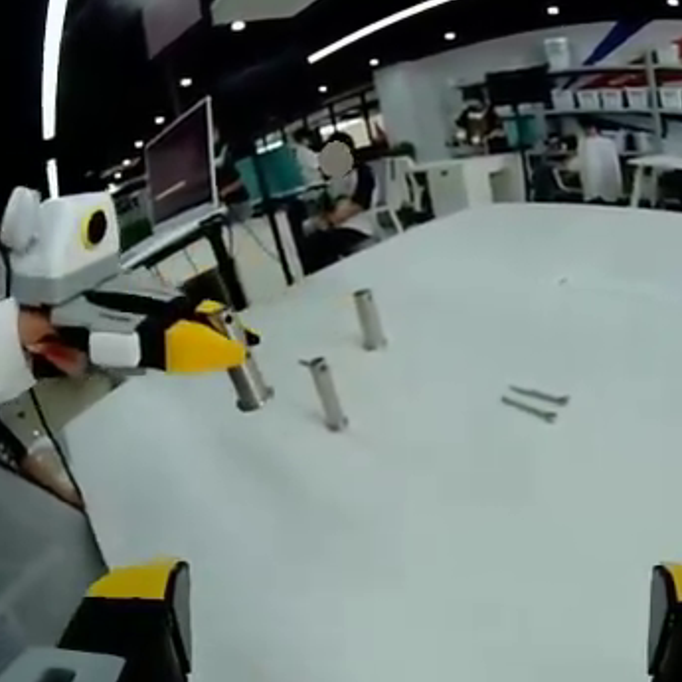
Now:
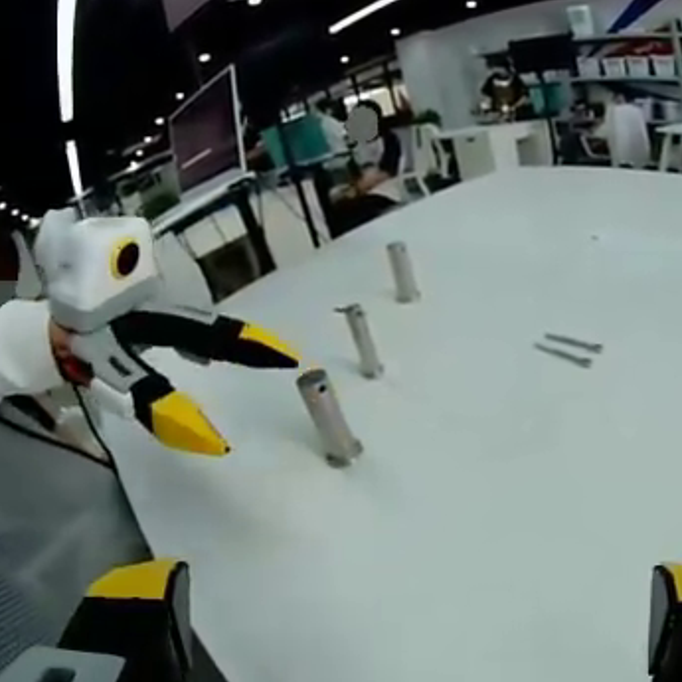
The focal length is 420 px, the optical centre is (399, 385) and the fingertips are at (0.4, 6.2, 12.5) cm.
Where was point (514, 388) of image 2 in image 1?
[479, 442]
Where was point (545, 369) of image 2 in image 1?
[511, 422]
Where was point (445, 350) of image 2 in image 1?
[410, 402]
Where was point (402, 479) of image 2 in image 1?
[370, 525]
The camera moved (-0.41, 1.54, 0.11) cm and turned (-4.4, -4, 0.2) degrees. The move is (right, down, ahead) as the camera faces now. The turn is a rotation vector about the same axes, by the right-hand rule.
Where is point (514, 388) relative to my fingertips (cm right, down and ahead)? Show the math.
Match in image 1: (479, 442)
Lens distortion: small
With the camera's turn undone = (479, 442) rotated by (4.4, 4, -0.2) degrees = (509, 410)
Shift in y = 410 - 388 = 22 px
Pixels from centre = 410 - 385 = 25 px
Depth = (focal length * move down - pixels from centre * move ahead) / shift = (420 * 1.54 - 25 * 0.11) / 22 = (646.8 - 2.75) / 22 = 644.05 / 22 = 29.3 cm
Right of the camera ~ 8.3 cm
Down from the camera ~ 0.2 cm
Offset = (right, down, depth) - fingertips = (8.3, 0.2, 29.3) - (0.4, 6.2, 12.5) = (7.9, -6.0, 16.8) cm
Would the fingertips close on that exact spot? no
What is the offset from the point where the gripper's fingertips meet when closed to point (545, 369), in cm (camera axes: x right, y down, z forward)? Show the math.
Match in image 1: (511, 422)
Lens distortion: too large to triangulate
Depth ~ 30.1 cm
Right of the camera ~ 10.9 cm
Down from the camera ~ -1.2 cm
Offset = (right, down, depth) - fingertips = (10.9, -1.2, 30.1) - (0.4, 6.2, 12.5) = (10.5, -7.4, 17.6) cm
Would the fingertips close on that exact spot? no
